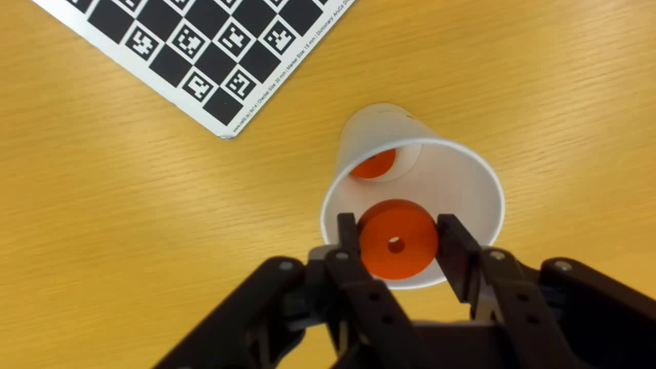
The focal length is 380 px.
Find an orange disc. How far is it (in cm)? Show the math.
Position in the image: (397, 231)
Opposite edges: (394, 199), (403, 278)
Apparent size = sqrt((403 - 394)^2 + (278 - 199)^2) = 80 px
Physical size: about 3.6 cm
Distance = focal length * physical size / apparent size = 380 * 3.6 / 80 = 17.1 cm
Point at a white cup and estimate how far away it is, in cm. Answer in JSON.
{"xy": [441, 177], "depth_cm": 23.8}
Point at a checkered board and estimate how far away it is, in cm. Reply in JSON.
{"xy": [215, 52], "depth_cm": 23.8}
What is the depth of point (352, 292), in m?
0.098
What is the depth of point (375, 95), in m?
0.263
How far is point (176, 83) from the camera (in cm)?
24.6
